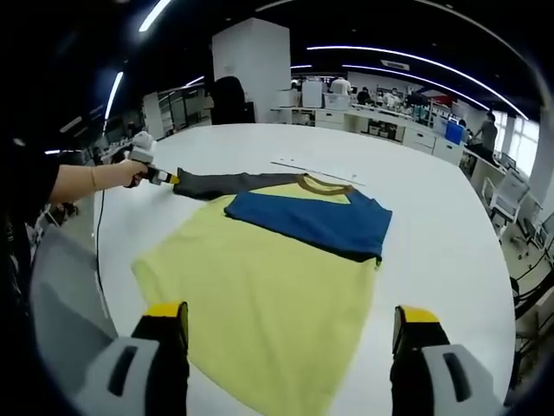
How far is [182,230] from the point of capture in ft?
1.05

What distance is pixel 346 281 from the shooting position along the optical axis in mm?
226

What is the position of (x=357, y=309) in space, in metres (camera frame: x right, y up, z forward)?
(0.087, -0.107, 0.192)

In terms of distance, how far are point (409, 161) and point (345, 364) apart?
73.5 centimetres

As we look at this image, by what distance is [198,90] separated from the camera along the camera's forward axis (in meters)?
4.32

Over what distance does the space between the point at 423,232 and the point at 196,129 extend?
1.84 metres

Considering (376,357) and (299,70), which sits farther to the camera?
(299,70)

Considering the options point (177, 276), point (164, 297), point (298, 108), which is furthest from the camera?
point (298, 108)

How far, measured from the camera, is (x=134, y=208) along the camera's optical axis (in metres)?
0.40

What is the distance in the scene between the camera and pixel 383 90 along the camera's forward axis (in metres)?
4.08

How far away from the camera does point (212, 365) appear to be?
142 millimetres

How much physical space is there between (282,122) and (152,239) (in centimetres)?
307.0

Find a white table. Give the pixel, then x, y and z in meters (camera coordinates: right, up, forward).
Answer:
(433, 225), at (0.313, -0.009, 0.299)

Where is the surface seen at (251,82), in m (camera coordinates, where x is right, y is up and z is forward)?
(-0.547, 2.154, 2.192)

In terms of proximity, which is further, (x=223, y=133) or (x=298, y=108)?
(x=298, y=108)

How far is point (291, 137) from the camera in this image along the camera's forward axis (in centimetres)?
81.0

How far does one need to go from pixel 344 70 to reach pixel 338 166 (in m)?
6.19

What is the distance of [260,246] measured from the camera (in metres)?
0.28
